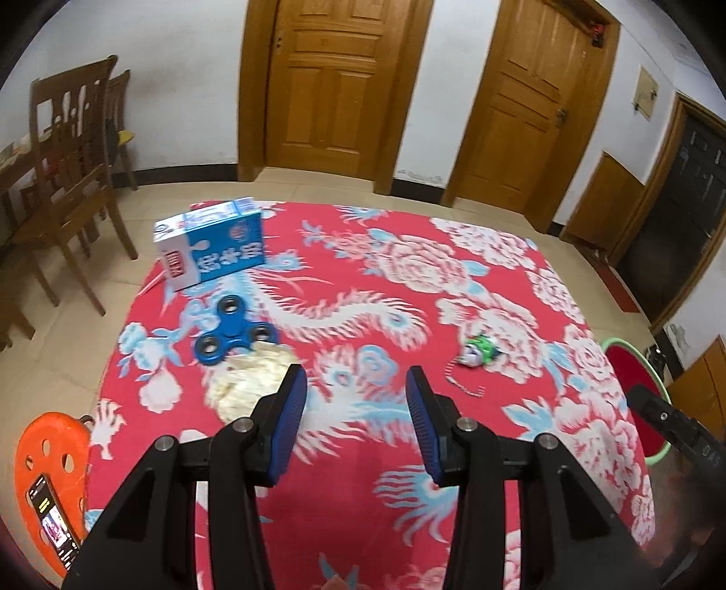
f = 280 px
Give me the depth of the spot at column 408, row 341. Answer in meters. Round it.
Its depth is about 0.24 m.

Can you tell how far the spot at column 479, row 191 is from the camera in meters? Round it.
1.88 m.

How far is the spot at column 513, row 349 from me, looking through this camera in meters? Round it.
Approximately 0.25 m.

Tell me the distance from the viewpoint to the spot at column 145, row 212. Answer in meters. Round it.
I'd say 1.27 m.

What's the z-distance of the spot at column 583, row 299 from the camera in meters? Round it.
The depth is 1.35 m.

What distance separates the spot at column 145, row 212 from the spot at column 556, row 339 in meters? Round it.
It's about 1.92 m.

